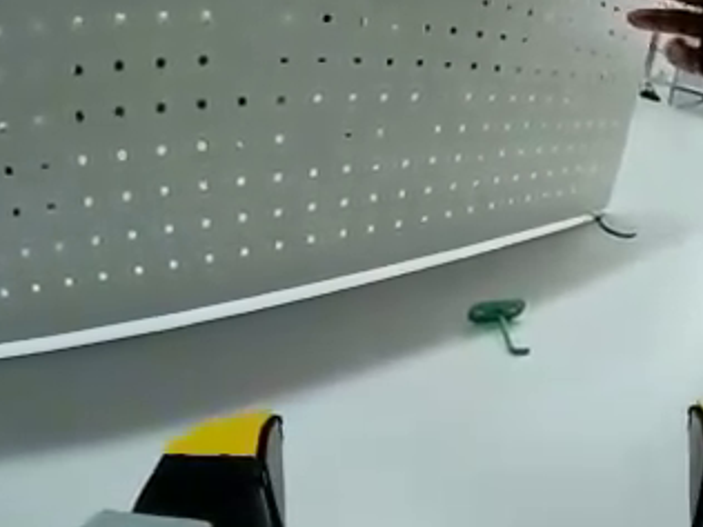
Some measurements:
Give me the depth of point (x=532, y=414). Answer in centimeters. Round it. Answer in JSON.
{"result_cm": 27}
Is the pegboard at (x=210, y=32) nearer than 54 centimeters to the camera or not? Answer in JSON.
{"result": true}
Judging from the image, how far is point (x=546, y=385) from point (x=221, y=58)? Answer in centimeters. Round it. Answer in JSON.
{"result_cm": 29}
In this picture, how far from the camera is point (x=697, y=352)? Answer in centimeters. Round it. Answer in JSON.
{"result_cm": 31}
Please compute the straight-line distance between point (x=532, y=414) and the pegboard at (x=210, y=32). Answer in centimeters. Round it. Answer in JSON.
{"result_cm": 30}
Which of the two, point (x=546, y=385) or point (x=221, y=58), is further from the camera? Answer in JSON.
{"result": "point (x=546, y=385)"}
